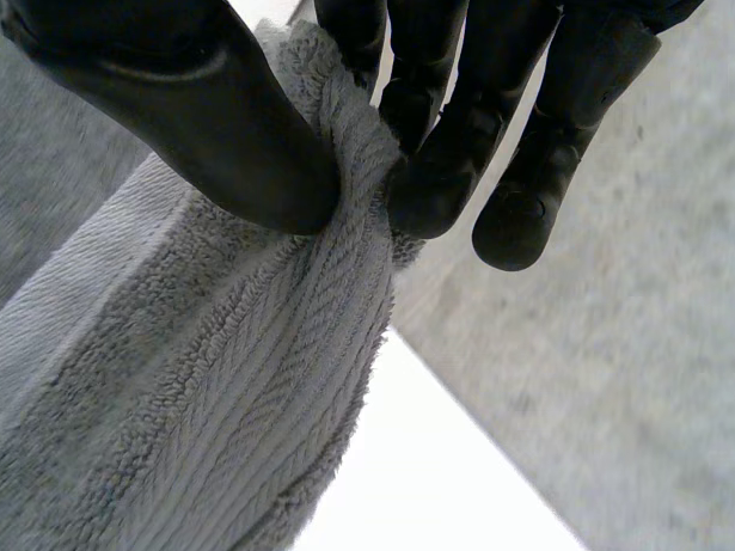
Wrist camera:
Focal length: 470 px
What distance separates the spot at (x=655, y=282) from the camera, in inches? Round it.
Approx. 22 inches.
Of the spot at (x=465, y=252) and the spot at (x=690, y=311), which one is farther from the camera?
The spot at (x=465, y=252).
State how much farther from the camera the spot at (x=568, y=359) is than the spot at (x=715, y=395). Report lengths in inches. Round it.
Approx. 3 inches.
